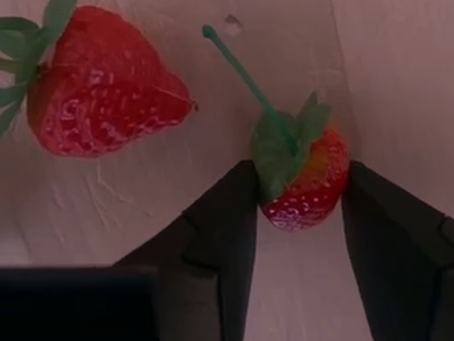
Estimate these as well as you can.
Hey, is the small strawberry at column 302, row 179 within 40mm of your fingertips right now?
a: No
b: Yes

b

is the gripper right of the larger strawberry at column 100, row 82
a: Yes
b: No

a

